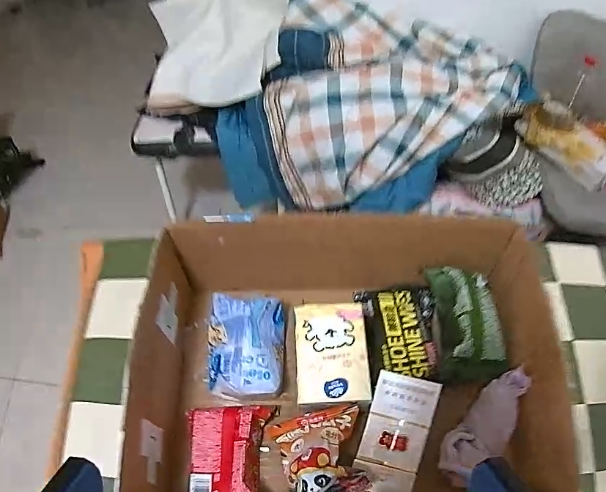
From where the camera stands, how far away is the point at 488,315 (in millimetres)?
388

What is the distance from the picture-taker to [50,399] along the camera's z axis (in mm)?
1122

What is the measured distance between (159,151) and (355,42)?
1.832ft

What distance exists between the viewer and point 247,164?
1079mm

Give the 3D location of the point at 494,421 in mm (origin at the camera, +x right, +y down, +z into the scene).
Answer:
(167, 144, 339)

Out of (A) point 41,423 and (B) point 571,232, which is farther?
(A) point 41,423

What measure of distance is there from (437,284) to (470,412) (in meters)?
0.13

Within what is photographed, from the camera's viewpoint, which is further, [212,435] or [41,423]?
[41,423]

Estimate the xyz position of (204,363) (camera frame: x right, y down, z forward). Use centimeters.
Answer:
(-9.7, 11.4, 42.3)

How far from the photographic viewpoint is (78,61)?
92.58 inches

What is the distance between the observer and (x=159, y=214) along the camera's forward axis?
152.2cm

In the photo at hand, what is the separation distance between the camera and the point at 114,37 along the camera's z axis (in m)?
2.50

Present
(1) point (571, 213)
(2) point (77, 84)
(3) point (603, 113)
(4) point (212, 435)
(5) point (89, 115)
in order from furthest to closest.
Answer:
(2) point (77, 84)
(5) point (89, 115)
(3) point (603, 113)
(1) point (571, 213)
(4) point (212, 435)

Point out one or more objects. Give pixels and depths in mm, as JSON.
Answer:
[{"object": "cream pack", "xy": [330, 351], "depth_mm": 383}, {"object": "lilac cloth", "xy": [485, 428], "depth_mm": 336}, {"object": "green pack", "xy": [466, 325], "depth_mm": 381}, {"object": "red pack", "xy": [222, 465], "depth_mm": 332}, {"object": "orange snack bag", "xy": [316, 461], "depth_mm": 324}, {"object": "black pack", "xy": [401, 336], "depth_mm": 413}]

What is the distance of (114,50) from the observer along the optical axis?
2.37 meters

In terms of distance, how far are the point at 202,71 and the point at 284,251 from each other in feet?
2.85

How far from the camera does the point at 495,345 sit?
0.38 meters

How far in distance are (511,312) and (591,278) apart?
18.5 cm
